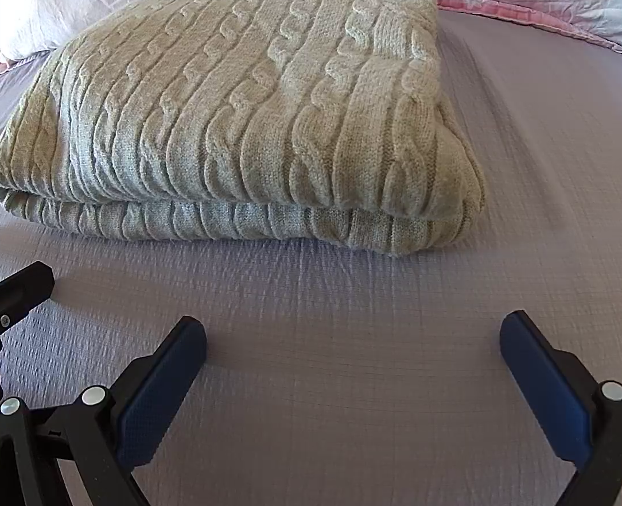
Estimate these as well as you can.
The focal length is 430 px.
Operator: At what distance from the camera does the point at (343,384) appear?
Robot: ~9.6cm
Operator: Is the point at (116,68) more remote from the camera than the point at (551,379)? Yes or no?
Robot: yes
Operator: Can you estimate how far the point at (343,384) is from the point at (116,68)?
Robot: ~11.4cm
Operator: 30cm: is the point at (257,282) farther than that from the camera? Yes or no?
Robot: no
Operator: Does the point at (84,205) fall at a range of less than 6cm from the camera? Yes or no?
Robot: no
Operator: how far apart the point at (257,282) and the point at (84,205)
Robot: ~6.7cm
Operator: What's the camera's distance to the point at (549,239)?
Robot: ~11.3cm
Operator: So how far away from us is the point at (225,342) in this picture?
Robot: ~10.5cm
